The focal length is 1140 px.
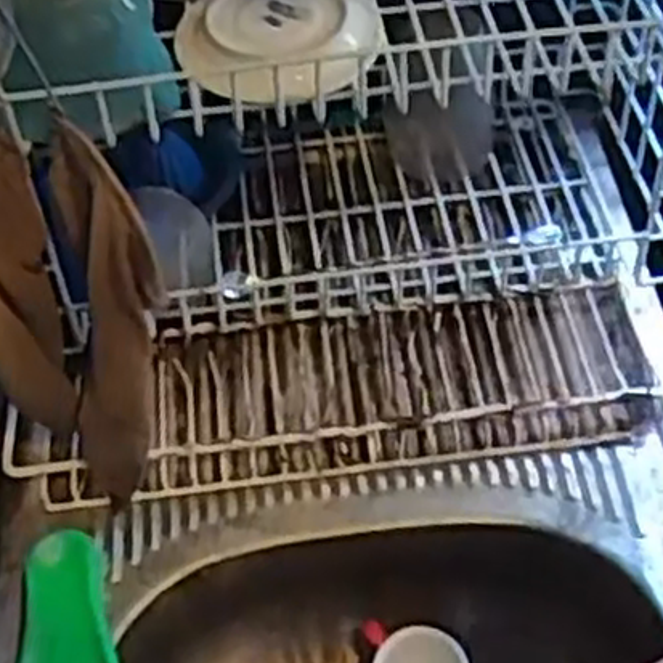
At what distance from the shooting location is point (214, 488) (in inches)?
30.77

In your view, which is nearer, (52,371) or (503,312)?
(52,371)

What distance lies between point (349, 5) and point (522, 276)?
0.246 m

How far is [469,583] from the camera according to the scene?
2.556ft

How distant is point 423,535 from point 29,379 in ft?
0.896

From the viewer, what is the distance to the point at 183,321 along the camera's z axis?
831mm

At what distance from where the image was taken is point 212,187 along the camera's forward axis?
87.3cm

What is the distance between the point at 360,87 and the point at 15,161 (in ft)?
0.700

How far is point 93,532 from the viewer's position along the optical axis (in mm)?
751

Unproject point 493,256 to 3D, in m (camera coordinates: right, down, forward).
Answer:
(0.121, -0.057, 0.854)

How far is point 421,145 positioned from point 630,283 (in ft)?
0.666

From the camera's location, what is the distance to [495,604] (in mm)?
781

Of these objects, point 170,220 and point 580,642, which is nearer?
point 580,642

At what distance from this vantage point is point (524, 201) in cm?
89.9

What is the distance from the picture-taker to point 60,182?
653 mm

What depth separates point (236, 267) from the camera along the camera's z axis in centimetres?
88.3

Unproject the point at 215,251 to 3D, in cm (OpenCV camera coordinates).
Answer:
(-8.9, -6.3, 88.1)

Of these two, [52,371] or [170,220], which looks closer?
[52,371]

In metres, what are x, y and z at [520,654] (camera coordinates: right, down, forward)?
(0.125, 0.210, 0.781)

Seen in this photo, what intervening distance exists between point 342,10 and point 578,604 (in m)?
0.415

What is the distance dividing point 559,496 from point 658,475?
6.9 centimetres
